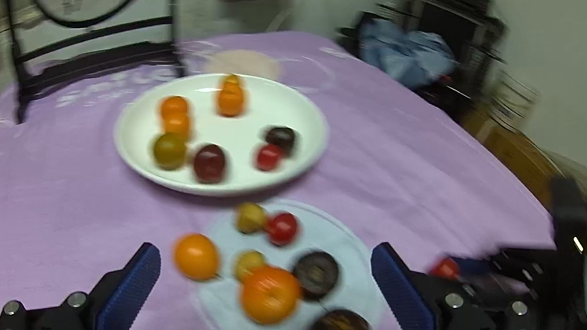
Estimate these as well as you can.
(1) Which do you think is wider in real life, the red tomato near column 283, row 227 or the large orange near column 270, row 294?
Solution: large orange
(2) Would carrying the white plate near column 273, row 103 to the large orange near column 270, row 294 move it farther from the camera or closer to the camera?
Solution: closer
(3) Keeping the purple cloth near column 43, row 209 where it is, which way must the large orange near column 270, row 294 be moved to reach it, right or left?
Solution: left
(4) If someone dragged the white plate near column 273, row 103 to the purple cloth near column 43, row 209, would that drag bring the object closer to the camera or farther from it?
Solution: closer
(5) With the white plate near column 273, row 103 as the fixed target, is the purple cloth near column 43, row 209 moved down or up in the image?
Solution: up
